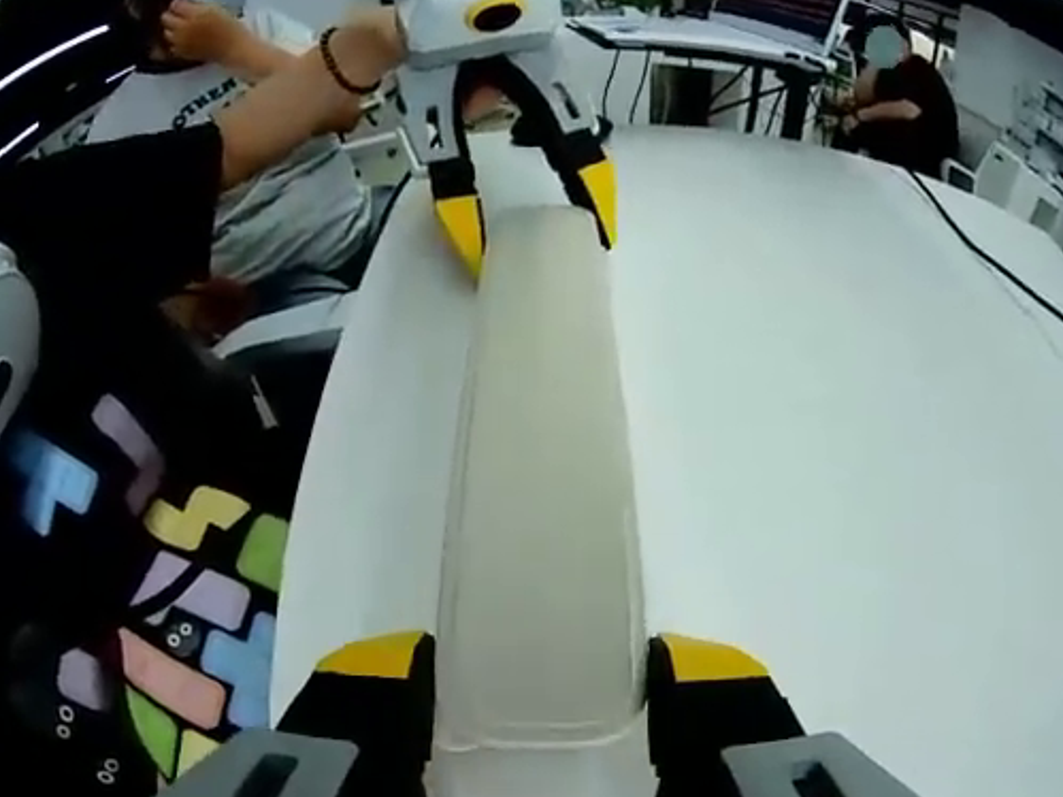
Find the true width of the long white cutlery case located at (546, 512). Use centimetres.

5.3 centimetres.

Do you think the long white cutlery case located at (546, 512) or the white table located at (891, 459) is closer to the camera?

The long white cutlery case.

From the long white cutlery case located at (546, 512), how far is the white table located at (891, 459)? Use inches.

6.3 inches.

